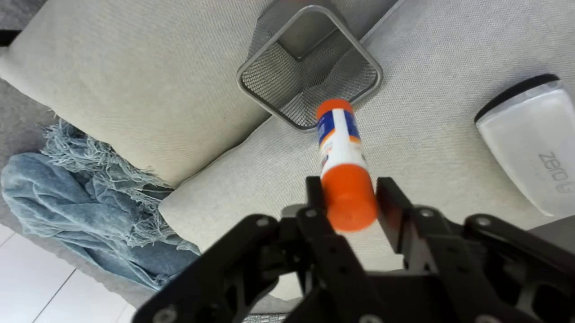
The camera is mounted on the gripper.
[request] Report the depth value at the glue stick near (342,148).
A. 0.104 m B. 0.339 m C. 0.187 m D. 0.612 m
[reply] C
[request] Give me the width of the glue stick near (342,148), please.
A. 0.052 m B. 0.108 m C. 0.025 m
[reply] C
